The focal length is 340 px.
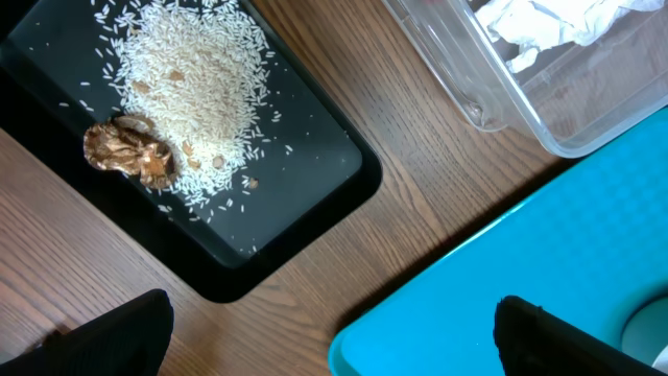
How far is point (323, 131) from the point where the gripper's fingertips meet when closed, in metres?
0.203

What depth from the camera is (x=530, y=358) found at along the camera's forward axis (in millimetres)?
80

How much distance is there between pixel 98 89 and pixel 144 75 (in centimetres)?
3.9

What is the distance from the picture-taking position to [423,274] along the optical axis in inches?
12.75

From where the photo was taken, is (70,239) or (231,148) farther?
(70,239)

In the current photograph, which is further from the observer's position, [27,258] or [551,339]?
[27,258]

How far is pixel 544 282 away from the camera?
34.3cm

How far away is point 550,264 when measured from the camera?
336 millimetres

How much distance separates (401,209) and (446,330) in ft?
0.493

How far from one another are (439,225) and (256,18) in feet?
0.766

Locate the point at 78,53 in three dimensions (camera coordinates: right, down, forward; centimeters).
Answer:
(-19.3, -10.1, 25.1)

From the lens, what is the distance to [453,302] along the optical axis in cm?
34.5

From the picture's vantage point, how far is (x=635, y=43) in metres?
0.266

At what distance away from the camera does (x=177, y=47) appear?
0.251 meters

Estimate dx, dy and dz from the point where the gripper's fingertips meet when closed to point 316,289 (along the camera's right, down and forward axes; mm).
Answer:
(-18, 65, 239)

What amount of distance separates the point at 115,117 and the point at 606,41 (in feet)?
1.287

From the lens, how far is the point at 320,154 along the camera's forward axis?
0.287m

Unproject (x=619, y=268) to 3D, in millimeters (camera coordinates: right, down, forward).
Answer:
(289, 81, 342)

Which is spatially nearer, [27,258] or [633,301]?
[27,258]

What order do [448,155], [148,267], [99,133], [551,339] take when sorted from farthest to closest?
[148,267] → [448,155] → [99,133] → [551,339]

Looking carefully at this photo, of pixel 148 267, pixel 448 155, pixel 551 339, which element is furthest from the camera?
pixel 148 267

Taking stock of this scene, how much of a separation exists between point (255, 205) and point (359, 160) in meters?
0.100

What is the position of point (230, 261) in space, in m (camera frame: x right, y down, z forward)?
(-0.100, 0.068, 0.319)

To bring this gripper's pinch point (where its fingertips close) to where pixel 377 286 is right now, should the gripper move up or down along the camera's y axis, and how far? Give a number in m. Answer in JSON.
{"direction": "down", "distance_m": 0.063}

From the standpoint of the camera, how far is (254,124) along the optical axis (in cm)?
27.4

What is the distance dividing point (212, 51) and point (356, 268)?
22.6 cm

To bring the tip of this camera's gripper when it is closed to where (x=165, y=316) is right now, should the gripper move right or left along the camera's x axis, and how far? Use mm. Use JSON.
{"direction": "left", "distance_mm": 46}
